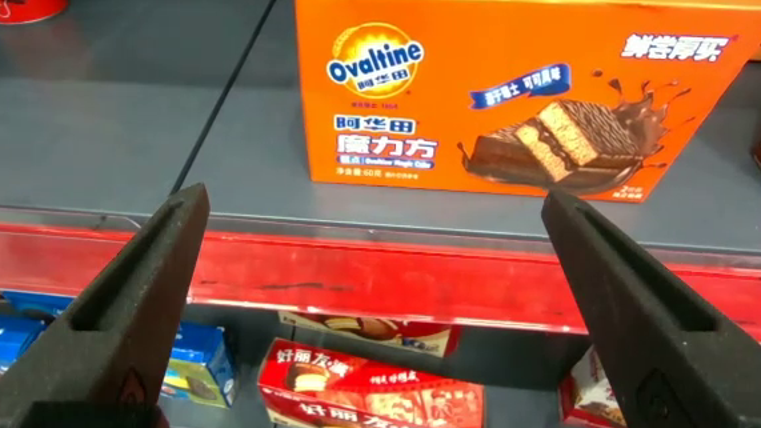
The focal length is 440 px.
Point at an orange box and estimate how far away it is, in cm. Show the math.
Pixel: (509, 82)
Edges: (300, 88), (727, 88)
Size in the image = 727 − 300 = 427 px
True size ≈ 17.5 cm
Depth = focal length × true size ÷ size in the image = 440 × 17.5 ÷ 427 = 18.0 cm
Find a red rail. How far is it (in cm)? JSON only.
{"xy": [389, 262], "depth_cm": 21.3}
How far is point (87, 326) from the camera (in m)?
0.076
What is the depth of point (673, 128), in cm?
19.0
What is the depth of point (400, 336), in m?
0.591
